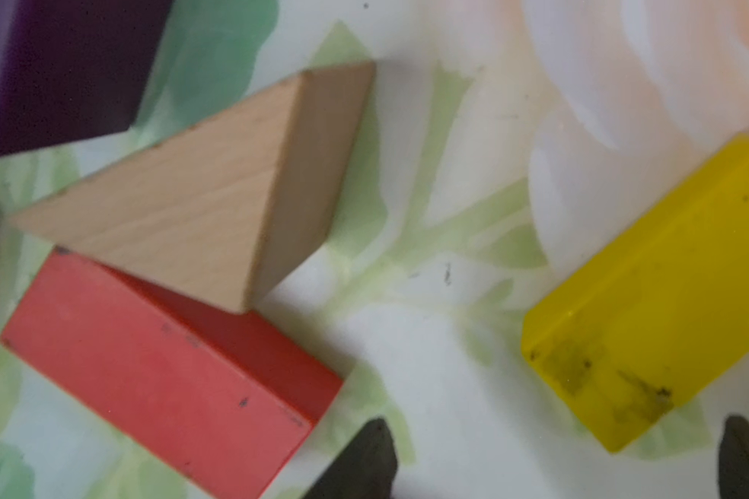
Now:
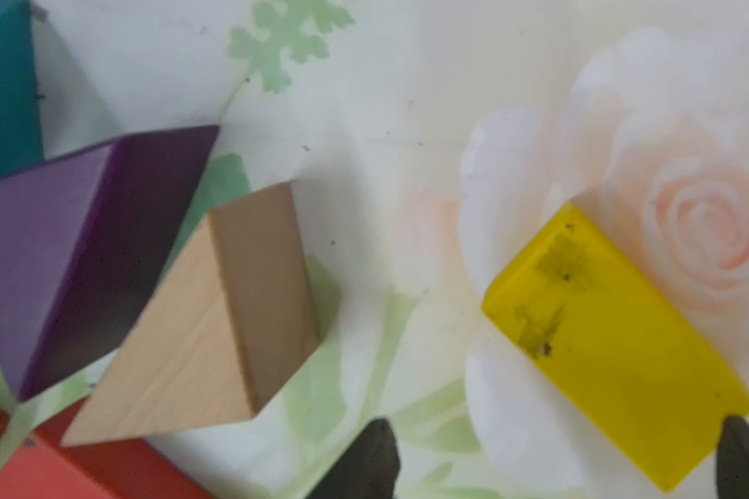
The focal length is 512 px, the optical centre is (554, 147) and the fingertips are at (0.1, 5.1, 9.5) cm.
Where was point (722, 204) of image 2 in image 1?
out of view
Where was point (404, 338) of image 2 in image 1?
[455, 129]
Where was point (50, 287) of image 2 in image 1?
out of view
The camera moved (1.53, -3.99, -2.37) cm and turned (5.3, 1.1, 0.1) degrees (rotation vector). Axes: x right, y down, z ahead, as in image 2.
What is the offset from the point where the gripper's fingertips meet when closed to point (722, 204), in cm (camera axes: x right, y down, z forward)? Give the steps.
Same point in image 1: out of view, so can't triangulate
Depth by eye ≈ 12.7 cm
Right of the camera = (x - centre x) · depth / focal length = (722 - 554) · 12.7 / 512 = 4.2 cm
Down from the camera = (y - centre y) · depth / focal length = (204 - 147) · 12.7 / 512 = 1.4 cm
Offset = (right, down, depth) - fingertips = (4.2, 1.4, 12.7) - (0.1, 5.1, 9.5) = (4.1, -3.7, 3.2) cm
Between the fingers? no
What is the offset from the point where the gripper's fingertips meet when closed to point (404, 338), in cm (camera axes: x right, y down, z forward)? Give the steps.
Same point in image 1: (455, 129)
Lens distortion: small, but non-square pixels can throw off triangulation
Depth by eye ≈ 13.2 cm
Right of the camera ≈ -3.9 cm
Down from the camera ≈ 4.6 cm
Offset = (right, down, depth) - fingertips = (-3.9, 4.6, 13.2) - (0.1, 5.1, 9.5) = (-4.0, -0.5, 3.7) cm
Between the fingers? no
